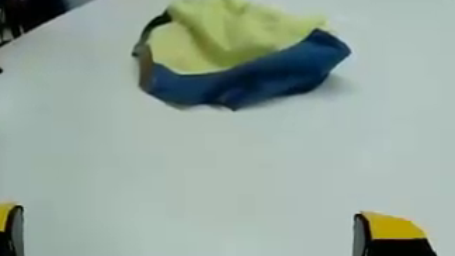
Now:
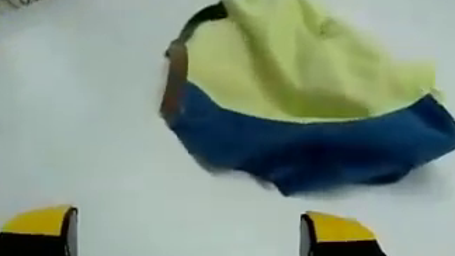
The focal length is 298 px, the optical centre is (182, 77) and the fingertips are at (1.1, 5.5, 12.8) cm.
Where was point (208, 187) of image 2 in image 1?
[179, 120]
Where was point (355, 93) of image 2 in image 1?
[267, 41]
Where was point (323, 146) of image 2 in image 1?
[249, 73]
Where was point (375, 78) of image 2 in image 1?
[278, 29]
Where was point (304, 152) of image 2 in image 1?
[238, 79]
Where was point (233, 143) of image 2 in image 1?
[192, 90]
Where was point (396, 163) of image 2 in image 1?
[301, 75]
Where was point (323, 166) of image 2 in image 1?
[253, 86]
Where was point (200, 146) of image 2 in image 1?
[170, 97]
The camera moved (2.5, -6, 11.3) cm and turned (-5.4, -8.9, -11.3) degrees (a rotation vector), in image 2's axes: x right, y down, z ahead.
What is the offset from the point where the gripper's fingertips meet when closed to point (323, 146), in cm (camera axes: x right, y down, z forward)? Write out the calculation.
Match in image 1: (249, 73)
Lens distortion: too large to triangulate
Estimated depth: about 18.0 cm
Right of the camera: about 9.5 cm
Down from the camera: about 4.7 cm
From the fingertips = (right, down, depth) - fingertips = (9.5, 4.7, 18.0) - (1.1, 5.5, 12.8) = (8.4, -0.8, 5.2) cm
Between the fingers? no
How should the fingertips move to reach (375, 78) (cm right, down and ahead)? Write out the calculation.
Match in image 1: (278, 29)
Lens distortion: large, but it has little effect on this depth
Corrected for the turn = (278, 29) rotated by (5.4, 8.9, 11.3) degrees = (346, 22)
Shift in y = 22 - 78 = -56 px
Pixels from centre = 22 - 77 = -55 px
Depth = (focal length * move down - pixels from centre * move ahead) / shift = (298 * (-6) - (-55) * 11.3) / (-56) = (-1788 - (-621.5)) / (-56) = -1166.5 / (-56) = 20.8 cm
Right of the camera: about 15.9 cm
Down from the camera: about 0.1 cm
From the fingertips = (right, down, depth) - fingertips = (15.9, 0.1, 20.8) - (1.1, 5.5, 12.8) = (14.8, -5.4, 8.0) cm
Between the fingers? no
